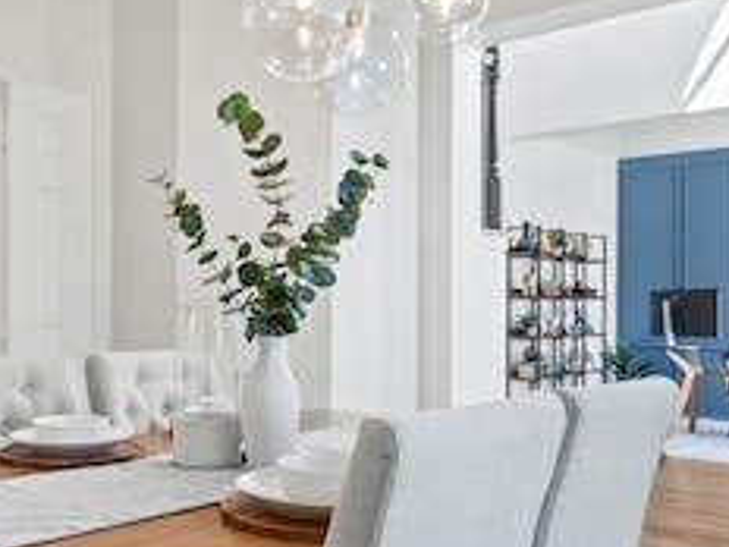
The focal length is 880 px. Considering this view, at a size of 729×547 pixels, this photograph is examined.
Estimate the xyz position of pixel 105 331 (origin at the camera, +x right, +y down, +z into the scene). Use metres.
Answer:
(-1.20, 0.27, 3.88)

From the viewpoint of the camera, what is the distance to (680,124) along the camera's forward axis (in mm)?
8790

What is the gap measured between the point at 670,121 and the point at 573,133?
121 cm

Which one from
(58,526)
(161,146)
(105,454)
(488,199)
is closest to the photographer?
(58,526)

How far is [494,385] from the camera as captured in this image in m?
4.66

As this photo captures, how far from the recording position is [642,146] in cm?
938

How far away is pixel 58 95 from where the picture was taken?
3.68m

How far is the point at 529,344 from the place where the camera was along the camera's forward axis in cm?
838

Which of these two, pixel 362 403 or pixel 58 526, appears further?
pixel 362 403

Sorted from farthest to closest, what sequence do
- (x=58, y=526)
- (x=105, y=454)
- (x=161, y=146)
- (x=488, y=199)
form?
(x=488, y=199)
(x=161, y=146)
(x=105, y=454)
(x=58, y=526)

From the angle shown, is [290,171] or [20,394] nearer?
[20,394]

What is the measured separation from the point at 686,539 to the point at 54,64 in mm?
3666

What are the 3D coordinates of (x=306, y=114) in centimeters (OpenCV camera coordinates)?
(-28, -69, 389)

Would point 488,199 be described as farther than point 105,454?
Yes

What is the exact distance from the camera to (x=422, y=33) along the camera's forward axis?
2539mm

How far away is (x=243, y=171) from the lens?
3816 millimetres

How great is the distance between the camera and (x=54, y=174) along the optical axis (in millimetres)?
3686

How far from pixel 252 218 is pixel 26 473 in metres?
2.17

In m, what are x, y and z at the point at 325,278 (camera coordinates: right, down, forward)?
(-0.09, 0.01, 1.78)

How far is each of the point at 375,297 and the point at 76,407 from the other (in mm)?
1924

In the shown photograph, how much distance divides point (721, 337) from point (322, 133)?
244 inches

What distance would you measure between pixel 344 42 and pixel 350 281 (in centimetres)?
169

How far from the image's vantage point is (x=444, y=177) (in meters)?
4.27
